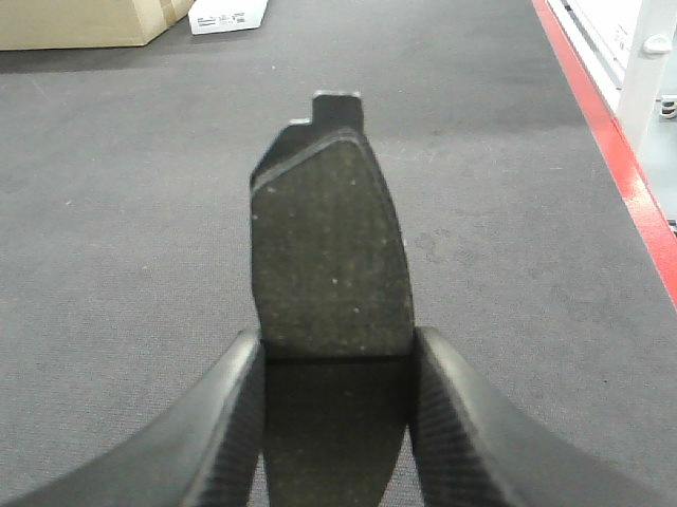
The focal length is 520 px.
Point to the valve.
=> The camera can't see the valve from here.
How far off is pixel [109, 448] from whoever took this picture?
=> Approx. 35.9 cm
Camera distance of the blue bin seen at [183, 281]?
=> I'd need a view that shows the blue bin, and this one doesn't.
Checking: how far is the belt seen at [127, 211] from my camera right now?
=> Approx. 58.8 cm
